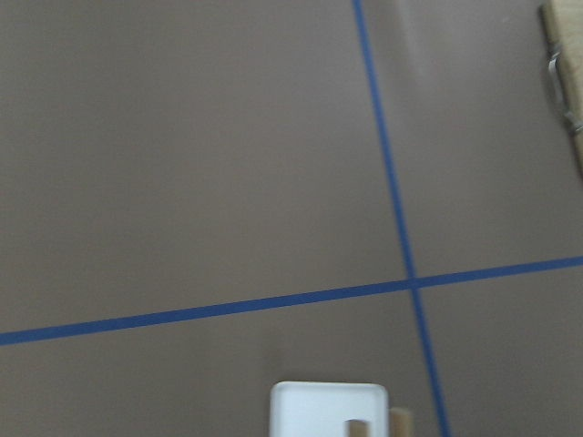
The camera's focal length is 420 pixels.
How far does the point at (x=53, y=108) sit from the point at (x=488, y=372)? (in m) Close to 0.481 m.
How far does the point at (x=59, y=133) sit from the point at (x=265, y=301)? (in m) Close to 0.249 m.
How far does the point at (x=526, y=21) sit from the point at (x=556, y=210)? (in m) Close to 0.207 m.
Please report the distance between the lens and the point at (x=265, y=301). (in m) Looks like 0.392 m.
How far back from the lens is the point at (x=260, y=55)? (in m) The point at (x=260, y=55) sits about 0.423 m away.
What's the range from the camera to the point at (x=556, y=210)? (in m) 0.426 m from the camera.
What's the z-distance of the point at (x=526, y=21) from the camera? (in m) The depth is 0.453 m.
